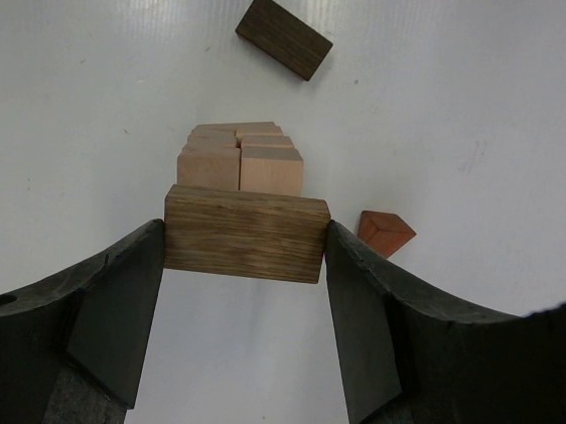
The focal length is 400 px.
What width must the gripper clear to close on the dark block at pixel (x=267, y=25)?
2.8 centimeters

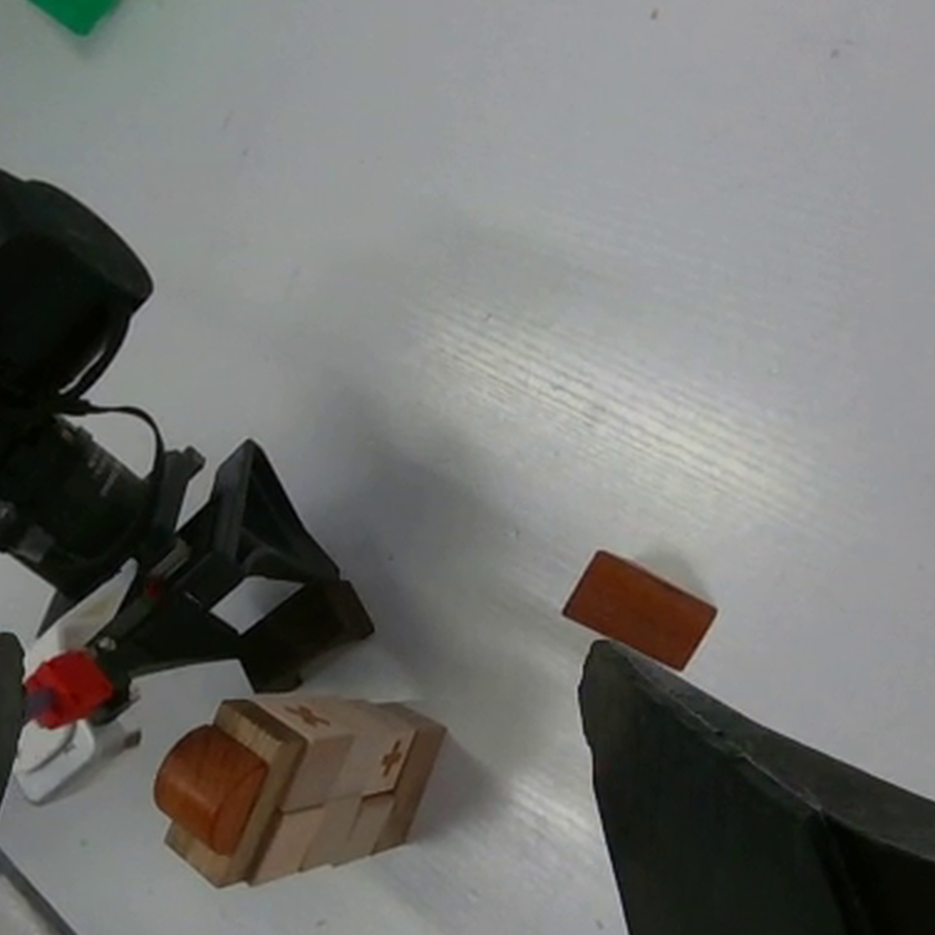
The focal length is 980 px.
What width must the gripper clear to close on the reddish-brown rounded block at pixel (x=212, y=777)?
3.3 centimeters

